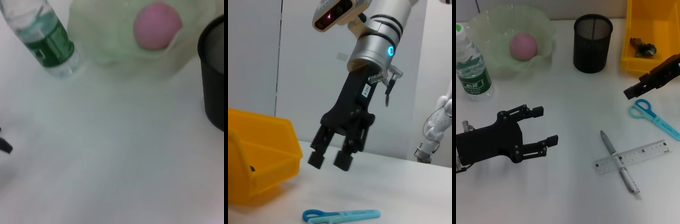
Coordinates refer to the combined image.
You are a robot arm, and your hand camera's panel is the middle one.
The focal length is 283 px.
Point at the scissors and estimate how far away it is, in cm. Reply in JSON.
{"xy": [343, 215], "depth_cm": 42.1}
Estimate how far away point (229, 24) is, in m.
0.640
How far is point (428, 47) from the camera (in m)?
2.248
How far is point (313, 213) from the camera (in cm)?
42.8
